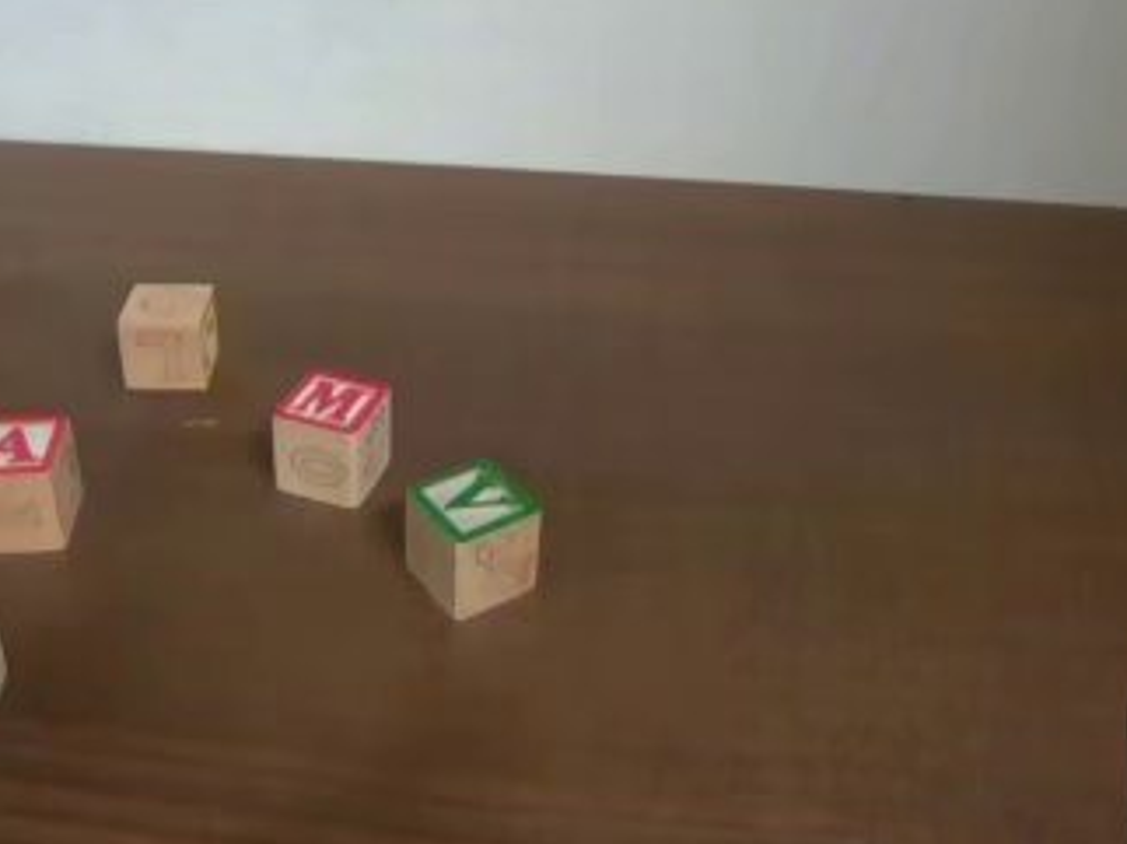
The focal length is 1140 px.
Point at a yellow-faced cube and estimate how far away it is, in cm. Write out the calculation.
Pixel: (169, 323)
Opposite edges: (169, 285), (169, 386)
Span in the image = 386 - 285 = 101 px
True span ≈ 3.8 cm
Depth = focal length * true span / span in the image = 1140 * 3.8 / 101 = 42.9 cm
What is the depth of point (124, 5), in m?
0.604
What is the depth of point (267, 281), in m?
0.511
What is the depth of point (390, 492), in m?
0.387
